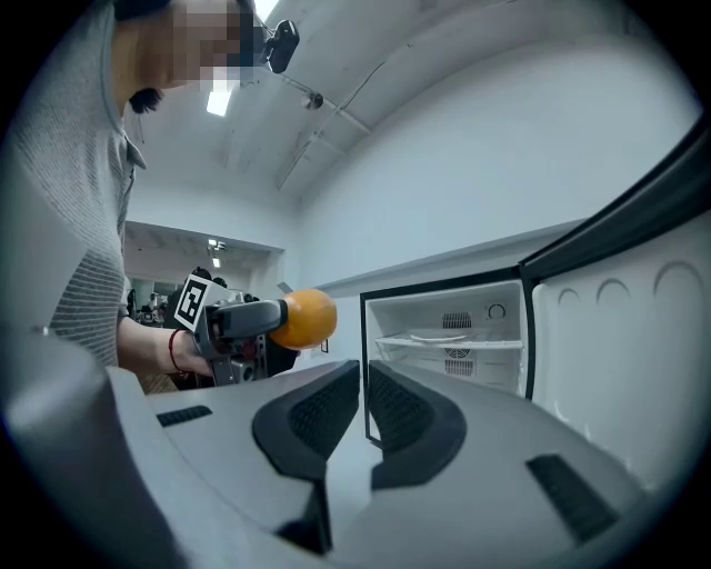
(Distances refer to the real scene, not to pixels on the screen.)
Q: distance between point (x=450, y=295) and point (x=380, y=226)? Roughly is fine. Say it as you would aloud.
Forty-three inches.
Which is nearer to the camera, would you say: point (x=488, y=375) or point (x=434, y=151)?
Point (x=488, y=375).
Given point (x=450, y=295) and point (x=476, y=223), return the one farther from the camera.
Point (x=476, y=223).
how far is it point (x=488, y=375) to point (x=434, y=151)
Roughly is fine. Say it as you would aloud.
Fifty-four inches.
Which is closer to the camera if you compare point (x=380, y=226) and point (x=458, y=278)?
Point (x=458, y=278).
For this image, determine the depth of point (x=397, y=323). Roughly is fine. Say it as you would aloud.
Twenty-one inches.
